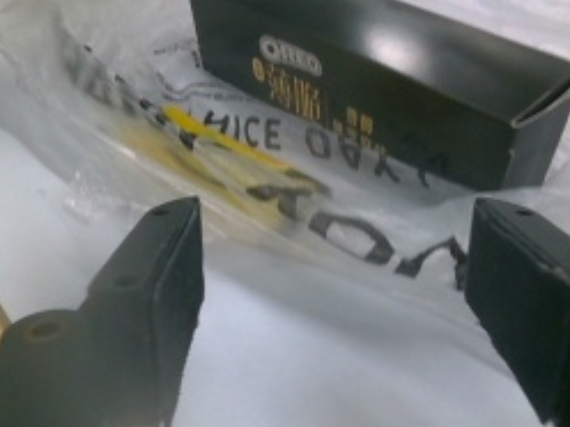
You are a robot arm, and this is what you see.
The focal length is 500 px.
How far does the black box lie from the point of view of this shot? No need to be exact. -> About 17 cm from the camera.
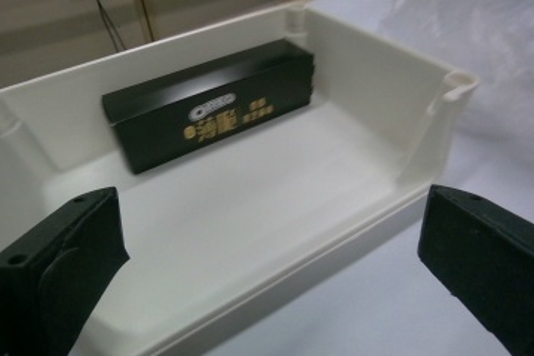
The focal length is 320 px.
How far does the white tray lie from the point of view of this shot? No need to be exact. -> About 25 cm from the camera.
